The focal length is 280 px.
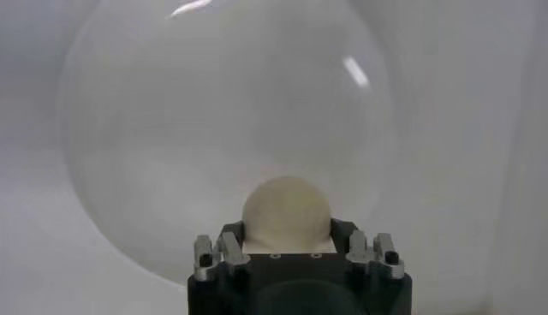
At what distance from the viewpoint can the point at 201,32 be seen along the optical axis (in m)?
0.254

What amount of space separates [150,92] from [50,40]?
8.7 centimetres

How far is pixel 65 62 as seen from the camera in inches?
9.38

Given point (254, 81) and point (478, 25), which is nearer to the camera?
point (254, 81)

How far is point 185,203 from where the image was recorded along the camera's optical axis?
0.914 feet

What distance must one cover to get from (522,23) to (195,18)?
0.383m

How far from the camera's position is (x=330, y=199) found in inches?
12.31

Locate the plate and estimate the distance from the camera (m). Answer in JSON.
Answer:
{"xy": [172, 128], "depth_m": 0.264}

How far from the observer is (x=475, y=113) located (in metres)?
0.345

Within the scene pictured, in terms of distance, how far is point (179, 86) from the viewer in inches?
10.20

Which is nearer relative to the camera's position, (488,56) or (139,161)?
(139,161)

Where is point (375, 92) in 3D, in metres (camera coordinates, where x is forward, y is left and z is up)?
(0.303, -0.107, 0.075)

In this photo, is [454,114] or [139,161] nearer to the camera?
[139,161]

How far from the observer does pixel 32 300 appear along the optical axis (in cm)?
26.2

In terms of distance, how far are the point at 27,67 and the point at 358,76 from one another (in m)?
0.300

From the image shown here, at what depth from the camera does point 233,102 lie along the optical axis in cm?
27.3

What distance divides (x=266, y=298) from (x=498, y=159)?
0.386 m

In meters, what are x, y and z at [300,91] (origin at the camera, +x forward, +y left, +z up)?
(0.286, -0.025, 0.073)
